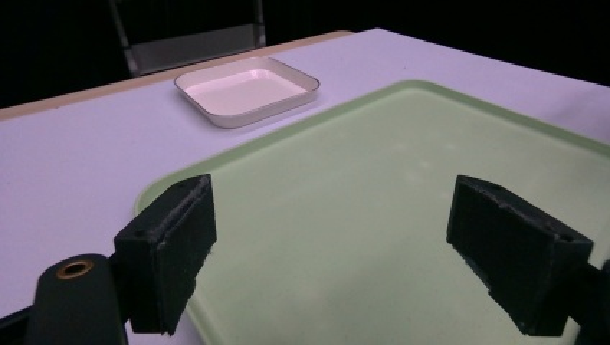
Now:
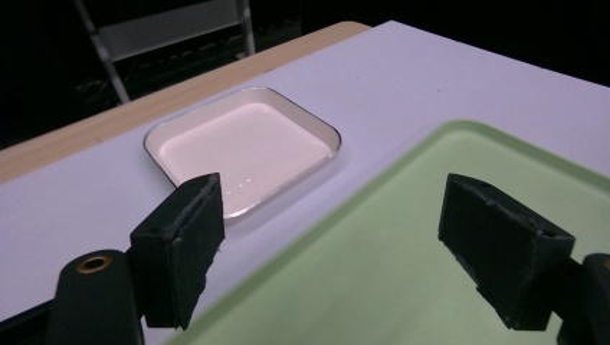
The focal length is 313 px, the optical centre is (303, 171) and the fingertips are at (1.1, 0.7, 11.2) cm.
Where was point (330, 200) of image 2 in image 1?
[304, 118]
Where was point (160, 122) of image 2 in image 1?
[185, 73]
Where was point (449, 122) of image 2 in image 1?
[404, 81]
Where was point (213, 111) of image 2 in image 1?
[227, 69]
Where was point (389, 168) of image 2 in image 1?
[350, 99]
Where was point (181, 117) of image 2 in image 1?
[204, 69]
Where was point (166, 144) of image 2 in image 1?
[190, 87]
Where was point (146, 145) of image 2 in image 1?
[176, 83]
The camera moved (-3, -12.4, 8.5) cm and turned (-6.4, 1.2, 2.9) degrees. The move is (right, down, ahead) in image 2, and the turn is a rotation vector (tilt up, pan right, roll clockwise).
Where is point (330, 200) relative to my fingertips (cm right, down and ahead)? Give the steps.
Same point in image 1: (304, 118)
Lens distortion: small
With the camera's turn undone = (304, 118) rotated by (6.4, -1.2, -2.9) degrees = (294, 81)
Parallax in y = 81 - 200 = -119 px
Pixels from centre = 81 - 171 = -90 px
Depth = (focal length * move down - pixels from centre * move ahead) / parallax = (313 * (-12.4) - (-90) * 8.5) / (-119) = (-3881.2 - (-765)) / (-119) = -3116.2 / (-119) = 26.2 cm
Right of the camera = (x - centre x) * depth / focal length = (330 - 303) * 26.2 / 313 = 2.3 cm
Down from the camera = (y - centre y) * depth / focal length = (200 - 171) * 26.2 / 313 = 2.4 cm
Offset = (right, down, depth) - fingertips = (2.3, 2.4, 26.2) - (1.1, 0.7, 11.2) = (1.2, 1.7, 15.0) cm
Between the fingers? no
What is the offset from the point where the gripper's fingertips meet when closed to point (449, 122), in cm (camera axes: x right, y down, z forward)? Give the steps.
Same point in image 1: (404, 81)
Lens distortion: small
With the camera's turn undone = (404, 81) rotated by (6.4, -1.2, -2.9) degrees = (395, 37)
Parallax in y = 37 - 122 = -85 px
Pixels from centre = 37 - 171 = -134 px
Depth = (focal length * move down - pixels from centre * move ahead) / parallax = (313 * (-12.4) - (-134) * 8.5) / (-85) = (-3881.2 - (-1139)) / (-85) = -2742.2 / (-85) = 32.3 cm
Right of the camera ~ 15.2 cm
Down from the camera ~ -5.1 cm
Offset = (right, down, depth) - fingertips = (15.2, -5.1, 32.3) - (1.1, 0.7, 11.2) = (14.1, -5.8, 21.1) cm
Between the fingers? no
